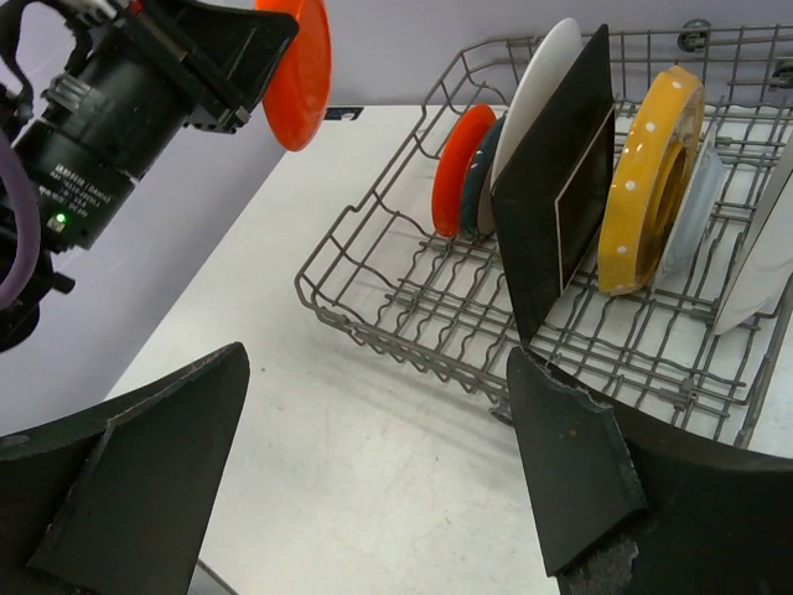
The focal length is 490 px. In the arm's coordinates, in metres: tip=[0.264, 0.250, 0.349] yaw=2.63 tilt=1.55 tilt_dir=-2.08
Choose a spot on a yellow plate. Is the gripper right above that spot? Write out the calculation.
Yellow plate: pixel (659, 154)
Going straight down, the gripper lands at: (553, 553)
Error right in the picture ≈ 0.144 m
Error up in the picture ≈ 0.213 m
Picture right, in the arm's axes = (cos(yaw), sin(yaw)) = (cos(2.63), sin(2.63)) = (-0.872, 0.490)
Picture up, in the arm's axes = (-sin(yaw), cos(yaw)) = (-0.490, -0.872)
Move = error right × picture right + error up × picture up = 0.144 × (-0.872, 0.490) + 0.213 × (-0.490, -0.872) = (-0.230, -0.115) m
New position = tip + move = (0.264, 0.250) + (-0.230, -0.115) = (0.034, 0.135) m
Length of the move = √((-0.230)² + (-0.115)²) = 0.257 m
Lined up (within 0.02 m)? 0.257 ≥ 0.02, so no
